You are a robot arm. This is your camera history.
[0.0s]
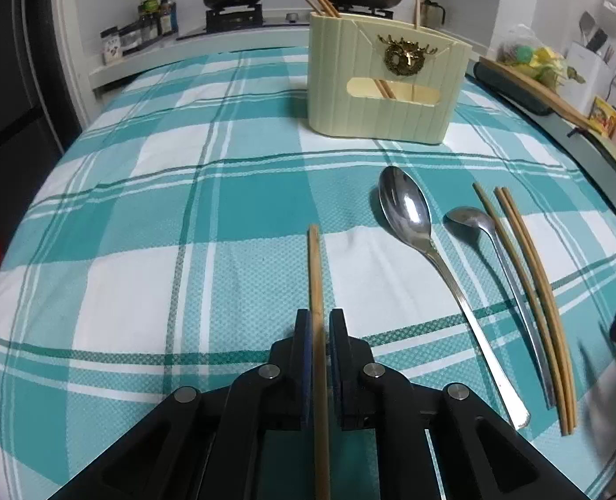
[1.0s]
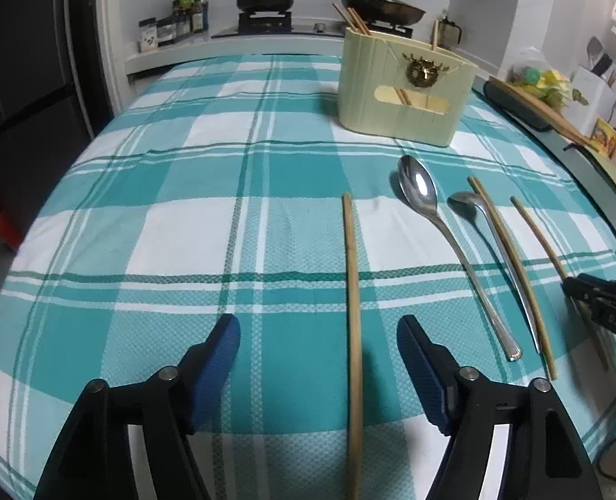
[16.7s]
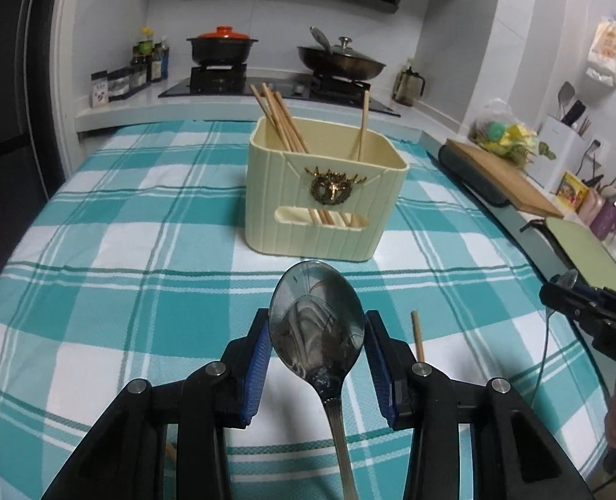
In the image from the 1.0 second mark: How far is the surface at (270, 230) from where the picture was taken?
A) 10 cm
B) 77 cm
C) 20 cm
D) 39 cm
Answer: C
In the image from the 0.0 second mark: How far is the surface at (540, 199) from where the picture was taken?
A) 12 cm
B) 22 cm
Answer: B
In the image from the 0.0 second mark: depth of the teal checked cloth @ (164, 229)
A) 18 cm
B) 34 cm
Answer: A
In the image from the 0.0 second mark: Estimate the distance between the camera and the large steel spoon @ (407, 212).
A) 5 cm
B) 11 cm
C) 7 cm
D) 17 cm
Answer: D
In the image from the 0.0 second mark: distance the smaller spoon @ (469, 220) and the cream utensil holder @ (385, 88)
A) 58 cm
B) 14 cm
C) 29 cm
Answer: B
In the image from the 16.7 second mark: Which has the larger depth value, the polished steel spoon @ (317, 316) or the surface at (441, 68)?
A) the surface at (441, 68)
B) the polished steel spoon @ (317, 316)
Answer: A
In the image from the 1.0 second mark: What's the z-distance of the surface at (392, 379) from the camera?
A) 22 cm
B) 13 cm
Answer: B
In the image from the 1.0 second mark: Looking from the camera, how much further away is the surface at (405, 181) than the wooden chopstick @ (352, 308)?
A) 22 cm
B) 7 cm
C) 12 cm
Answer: B
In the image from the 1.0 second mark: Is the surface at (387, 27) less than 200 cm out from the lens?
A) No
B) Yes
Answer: B
